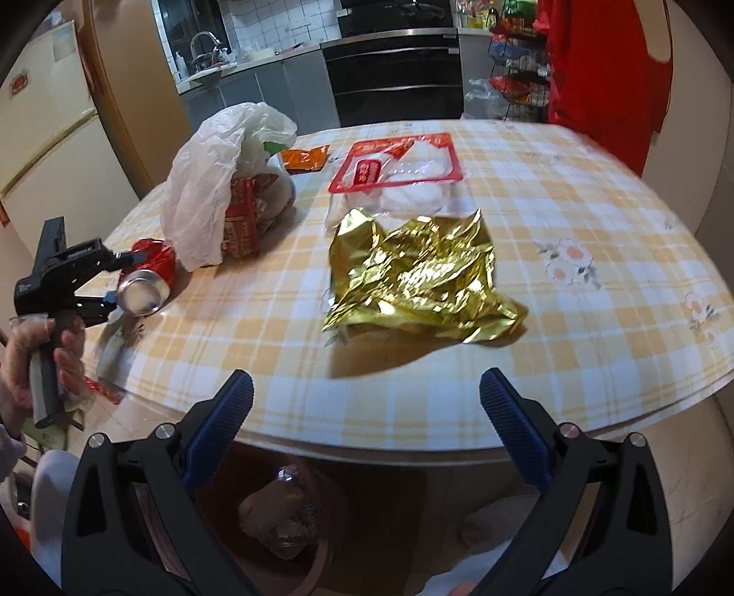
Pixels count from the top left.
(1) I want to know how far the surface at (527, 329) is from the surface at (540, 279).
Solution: Around 5.2 cm.
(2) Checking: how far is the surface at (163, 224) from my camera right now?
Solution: Around 25.0 cm.
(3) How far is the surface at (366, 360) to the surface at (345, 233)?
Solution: Around 9.6 cm.
